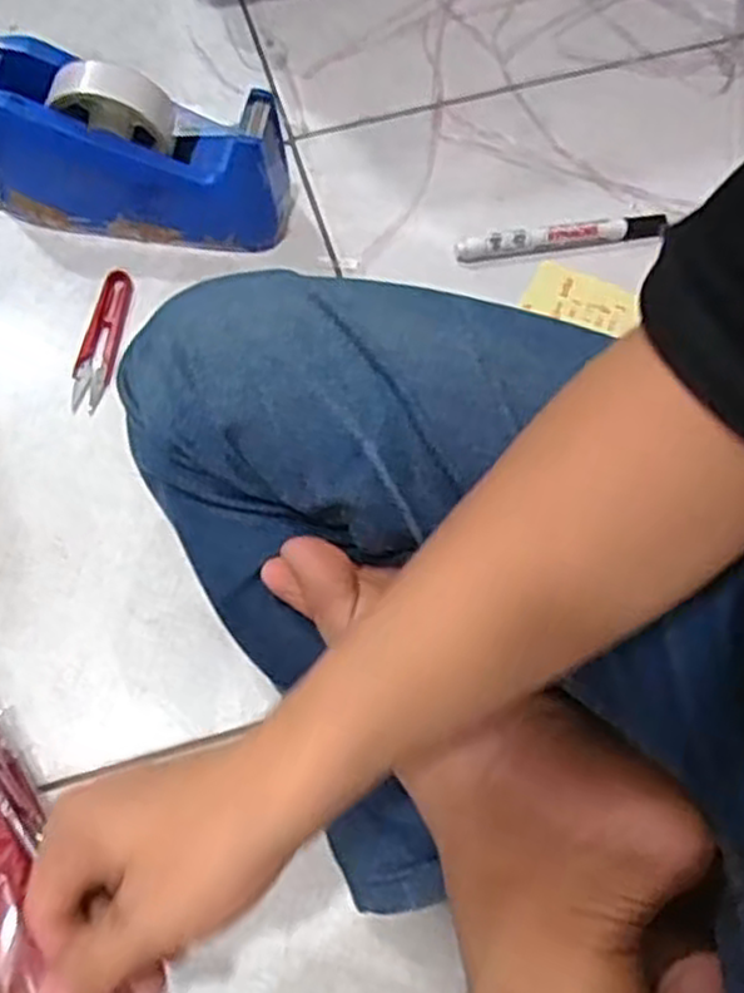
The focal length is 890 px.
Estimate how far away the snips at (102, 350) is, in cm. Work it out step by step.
Opposite edges: (121, 269), (73, 413)
Actual span across the view ≈ 10.1 cm
Span in the image = √((121 - 73)² + (413 - 269)²) = 152 px
Depth = focal length × actual span / span in the image = 890 × 10.1 / 152 = 59.1 cm
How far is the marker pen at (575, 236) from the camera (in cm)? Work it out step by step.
Opposite edges: (454, 251), (669, 224)
Actual span across the view ≈ 15.0 cm
Span in the image = √((669 - 454)² + (251 - 224)²) = 217 px
Depth = focal length × actual span / span in the image = 890 × 15.0 / 217 = 61.5 cm
